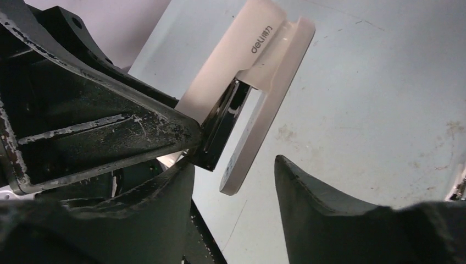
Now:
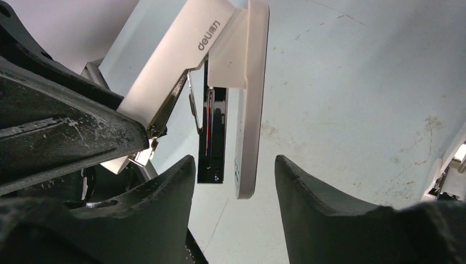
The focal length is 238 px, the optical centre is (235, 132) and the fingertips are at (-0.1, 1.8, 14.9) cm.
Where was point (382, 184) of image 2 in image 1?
[401, 189]
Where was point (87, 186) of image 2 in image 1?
[116, 185]
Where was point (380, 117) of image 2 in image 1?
[399, 122]
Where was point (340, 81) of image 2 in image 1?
[358, 86]
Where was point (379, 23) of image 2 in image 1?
[397, 28]
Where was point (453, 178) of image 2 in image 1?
out of view
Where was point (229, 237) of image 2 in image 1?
[247, 237]
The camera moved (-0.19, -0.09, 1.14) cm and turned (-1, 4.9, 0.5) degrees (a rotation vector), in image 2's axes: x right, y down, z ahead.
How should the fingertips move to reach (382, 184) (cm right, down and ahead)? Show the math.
Match in image 1: (401, 189)
Lens distortion: small
With the camera's turn undone = (401, 189) rotated by (1, -4.9, -0.5) degrees = (372, 180)
Parallax in x = 372 - 382 = -10 px
Pixels from centre = 372 - 235 = 137 px
Depth = (focal length · move right - pixels from centre · move ahead) / parallax = (238 · (-0.19) - 137 · 1.14) / (-10) = (-45.22 - 156.18) / (-10) = -201.4 / (-10) = 20.1 cm
Right of the camera ≈ 12.7 cm
Down from the camera ≈ 4.5 cm
Offset = (right, down, depth) - fingertips = (12.7, 4.5, 20.1) - (-0.1, 1.8, 14.9) = (12.8, 2.7, 5.2) cm
Between the fingers? no
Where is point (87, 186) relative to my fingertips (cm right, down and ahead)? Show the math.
Match in image 1: (116, 185)
Lens distortion: small
With the camera's turn undone = (116, 185) rotated by (1, -4.9, -0.5) degrees = (90, 184)
Parallax in x = 90 - 87 = 3 px, too small to triangulate
Depth by eye ≈ 30.9 cm
Right of the camera ≈ -19.5 cm
Down from the camera ≈ 7.2 cm
Offset = (right, down, depth) - fingertips = (-19.5, 7.2, 30.9) - (-0.1, 1.8, 14.9) = (-19.4, 5.4, 16.0) cm
Between the fingers? no
